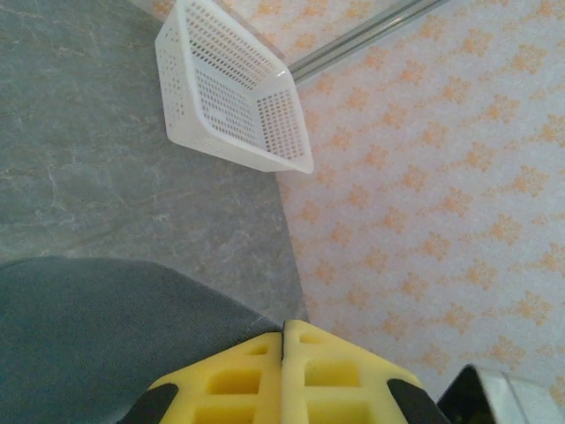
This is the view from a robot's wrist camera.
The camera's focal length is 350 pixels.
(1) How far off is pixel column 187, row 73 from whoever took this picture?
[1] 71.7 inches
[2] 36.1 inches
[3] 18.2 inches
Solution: [3]
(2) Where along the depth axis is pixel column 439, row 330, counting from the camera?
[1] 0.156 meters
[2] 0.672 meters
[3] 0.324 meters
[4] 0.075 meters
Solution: [2]
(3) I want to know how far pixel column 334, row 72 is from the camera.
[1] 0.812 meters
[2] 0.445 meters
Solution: [1]
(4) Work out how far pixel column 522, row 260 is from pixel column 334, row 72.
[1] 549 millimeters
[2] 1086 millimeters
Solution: [1]
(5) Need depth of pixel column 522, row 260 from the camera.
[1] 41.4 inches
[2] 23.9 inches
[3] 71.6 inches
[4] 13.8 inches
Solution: [2]
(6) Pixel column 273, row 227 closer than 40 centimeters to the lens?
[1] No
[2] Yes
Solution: [1]
